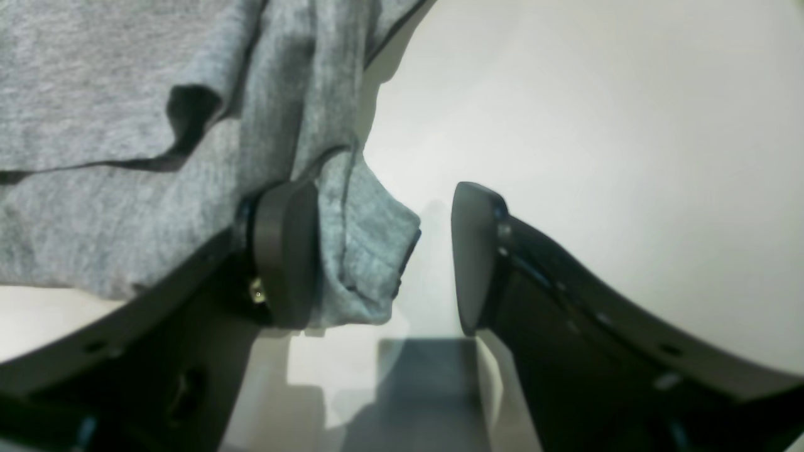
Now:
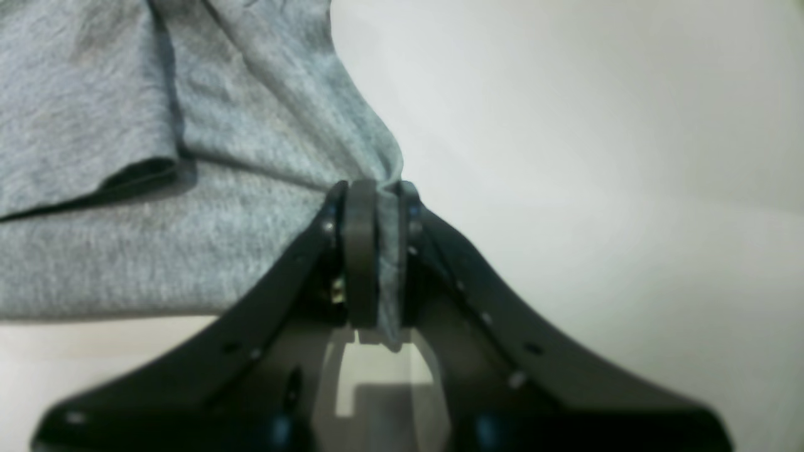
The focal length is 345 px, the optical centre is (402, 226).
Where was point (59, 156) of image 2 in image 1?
out of view
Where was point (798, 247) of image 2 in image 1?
out of view
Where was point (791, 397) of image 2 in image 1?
out of view
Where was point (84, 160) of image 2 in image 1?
out of view
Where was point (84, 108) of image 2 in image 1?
out of view
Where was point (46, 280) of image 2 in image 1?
out of view
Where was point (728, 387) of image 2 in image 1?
out of view
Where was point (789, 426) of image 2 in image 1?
out of view
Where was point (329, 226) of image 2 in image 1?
on the gripper
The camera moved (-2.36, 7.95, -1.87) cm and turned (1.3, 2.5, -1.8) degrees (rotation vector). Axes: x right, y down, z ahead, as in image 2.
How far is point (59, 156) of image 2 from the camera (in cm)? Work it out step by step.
Same point in image 1: out of view, so can't triangulate
Estimated depth ≈ 10.3 cm
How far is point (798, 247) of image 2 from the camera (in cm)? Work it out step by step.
Same point in image 1: out of view, so can't triangulate
Estimated depth ≈ 13.4 cm
